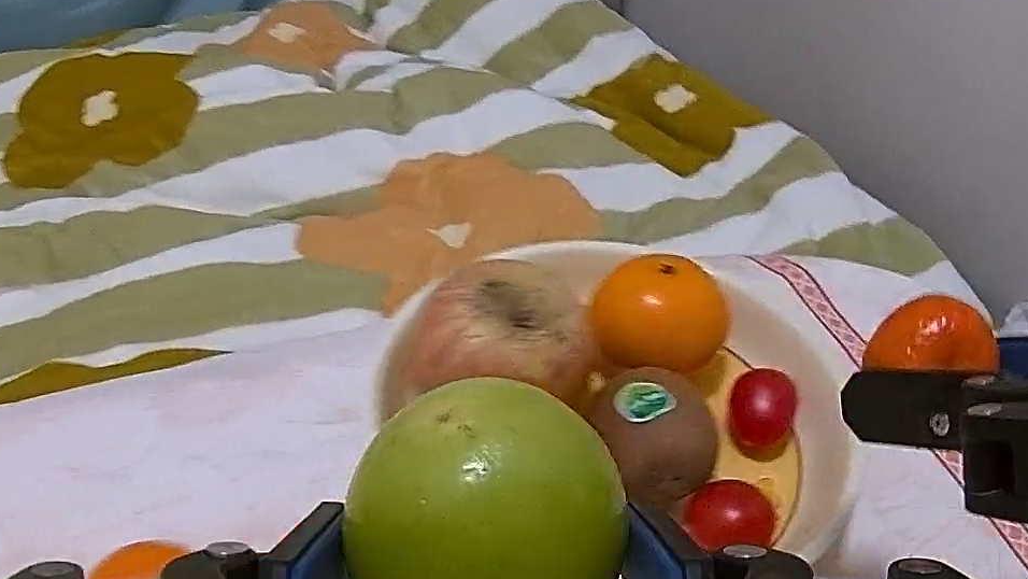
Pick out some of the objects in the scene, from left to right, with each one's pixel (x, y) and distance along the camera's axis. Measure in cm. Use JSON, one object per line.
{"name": "red apple", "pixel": [498, 319], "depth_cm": 29.0}
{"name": "brown kiwi", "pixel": [661, 434], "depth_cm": 28.1}
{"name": "red cherry tomato", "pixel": [719, 514], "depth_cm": 27.2}
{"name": "red cherry tomato", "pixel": [762, 403], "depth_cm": 31.7}

